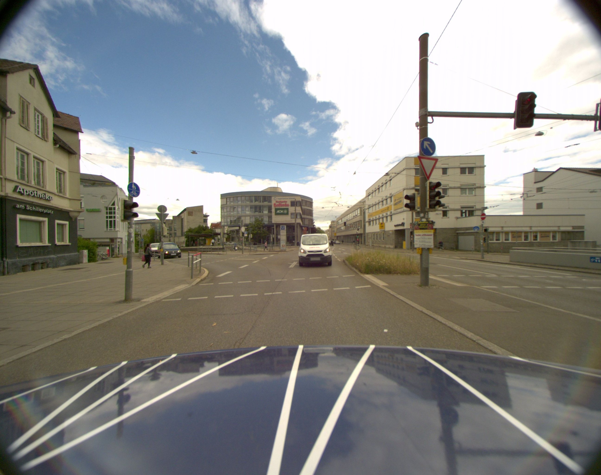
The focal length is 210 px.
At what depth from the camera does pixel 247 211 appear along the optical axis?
232 feet

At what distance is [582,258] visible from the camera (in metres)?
11.4

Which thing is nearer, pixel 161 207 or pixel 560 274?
pixel 560 274

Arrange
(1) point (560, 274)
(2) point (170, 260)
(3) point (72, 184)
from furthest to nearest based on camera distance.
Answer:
(2) point (170, 260)
(3) point (72, 184)
(1) point (560, 274)

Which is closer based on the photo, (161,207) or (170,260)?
(161,207)

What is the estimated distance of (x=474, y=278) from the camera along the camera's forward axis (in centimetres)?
872

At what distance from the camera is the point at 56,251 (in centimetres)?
1516

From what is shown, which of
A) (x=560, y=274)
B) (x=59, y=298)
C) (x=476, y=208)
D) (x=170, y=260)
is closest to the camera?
(x=59, y=298)

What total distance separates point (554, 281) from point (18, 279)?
24.5 m

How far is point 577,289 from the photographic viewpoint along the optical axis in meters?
7.01

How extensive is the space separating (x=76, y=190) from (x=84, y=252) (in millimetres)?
5617

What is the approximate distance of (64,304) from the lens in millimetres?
6133

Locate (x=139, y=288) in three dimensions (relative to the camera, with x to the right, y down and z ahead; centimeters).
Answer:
(-605, 180, 788)

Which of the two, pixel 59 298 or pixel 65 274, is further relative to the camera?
pixel 65 274

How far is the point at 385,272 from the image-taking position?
9100mm

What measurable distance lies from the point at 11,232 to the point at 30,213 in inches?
70.0

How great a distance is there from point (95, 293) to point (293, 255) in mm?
16457

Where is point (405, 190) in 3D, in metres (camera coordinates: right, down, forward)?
(16.96, -8.11, 34.62)

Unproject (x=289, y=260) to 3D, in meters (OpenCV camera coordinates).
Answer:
(-0.97, 1.69, 17.35)

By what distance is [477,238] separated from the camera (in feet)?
98.4

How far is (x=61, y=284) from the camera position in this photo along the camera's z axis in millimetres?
9275

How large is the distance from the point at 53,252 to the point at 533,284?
26.6 metres

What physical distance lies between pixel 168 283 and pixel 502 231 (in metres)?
40.5
